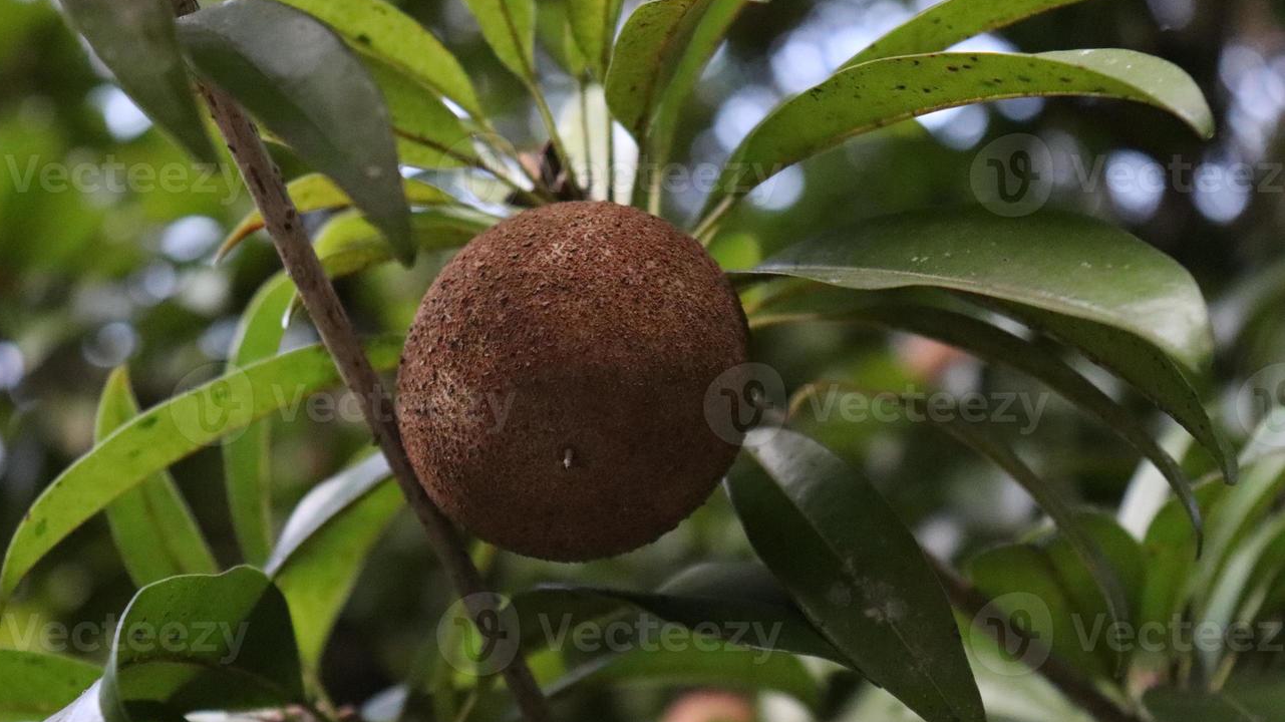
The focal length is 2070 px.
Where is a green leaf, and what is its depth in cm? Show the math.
Pixel: (943, 89)
Opposite edges: (731, 155), (1178, 67)
Apparent size = √((1178 − 731)² + (155 − 67)²) = 456 px
Physical size ≈ 8.9 cm
Distance = focal length × physical size ÷ apparent size = 2070 × 8.9 ÷ 456 = 40.4 cm
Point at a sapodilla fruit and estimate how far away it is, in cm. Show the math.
Pixel: (572, 381)
Opposite edges: (495, 544), (651, 217)
Apparent size = √((651 − 495)² + (544 − 217)²) = 362 px
Physical size ≈ 7.1 cm
Distance = focal length × physical size ÷ apparent size = 2070 × 7.1 ÷ 362 = 40.6 cm
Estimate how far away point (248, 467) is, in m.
0.526
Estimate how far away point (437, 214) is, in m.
0.463
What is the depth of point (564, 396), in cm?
39.7
